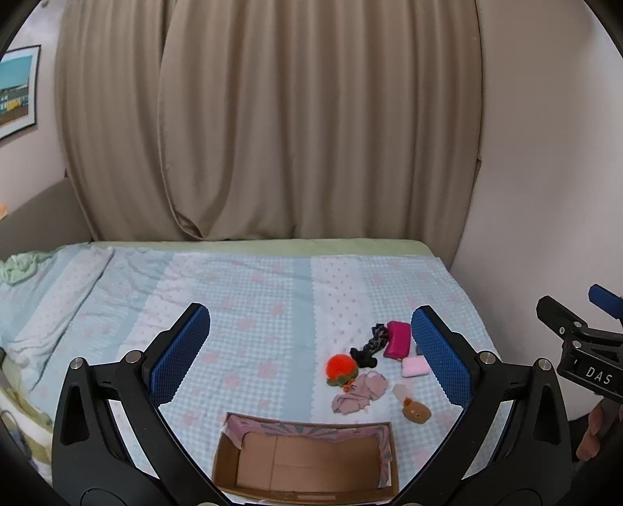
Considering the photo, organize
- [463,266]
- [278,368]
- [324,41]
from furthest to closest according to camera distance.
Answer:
[463,266] → [324,41] → [278,368]

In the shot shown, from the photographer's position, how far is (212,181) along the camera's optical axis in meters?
0.874

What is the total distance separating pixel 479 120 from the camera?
70.4cm

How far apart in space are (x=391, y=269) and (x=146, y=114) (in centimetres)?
119.0

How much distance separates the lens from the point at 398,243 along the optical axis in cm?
100.9

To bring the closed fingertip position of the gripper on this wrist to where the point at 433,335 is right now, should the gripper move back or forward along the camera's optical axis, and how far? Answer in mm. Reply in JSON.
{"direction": "back", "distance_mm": 43}

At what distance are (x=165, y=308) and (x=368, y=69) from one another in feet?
3.598

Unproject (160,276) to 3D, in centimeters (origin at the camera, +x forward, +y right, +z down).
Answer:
(80.0, -59.2, 14.2)

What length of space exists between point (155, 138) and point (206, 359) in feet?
2.892

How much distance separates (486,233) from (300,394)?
870mm

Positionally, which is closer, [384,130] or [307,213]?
[384,130]

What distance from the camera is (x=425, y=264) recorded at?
86.1cm

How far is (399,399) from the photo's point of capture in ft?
1.444

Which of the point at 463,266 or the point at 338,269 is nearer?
the point at 338,269

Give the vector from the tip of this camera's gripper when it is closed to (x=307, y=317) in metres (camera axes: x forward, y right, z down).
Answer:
(0.544, -0.012, 0.190)

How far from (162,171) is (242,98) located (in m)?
0.420

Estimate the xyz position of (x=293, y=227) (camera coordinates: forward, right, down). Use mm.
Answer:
(1091, -83, -55)

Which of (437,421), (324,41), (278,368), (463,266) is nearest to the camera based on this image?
(437,421)

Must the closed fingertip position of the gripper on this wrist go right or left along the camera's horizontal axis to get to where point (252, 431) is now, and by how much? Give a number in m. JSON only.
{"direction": "left", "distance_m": 0.122}

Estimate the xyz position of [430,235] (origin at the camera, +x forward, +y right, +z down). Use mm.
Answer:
(1012, 545, -21)

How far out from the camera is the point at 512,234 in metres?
0.615

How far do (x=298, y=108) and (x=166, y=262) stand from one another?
81.1 cm

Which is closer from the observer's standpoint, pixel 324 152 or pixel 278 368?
pixel 278 368

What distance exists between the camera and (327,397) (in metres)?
0.464

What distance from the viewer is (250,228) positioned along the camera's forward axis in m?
1.007

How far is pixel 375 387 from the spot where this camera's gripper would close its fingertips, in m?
0.474

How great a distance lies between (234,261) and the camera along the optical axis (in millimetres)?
880
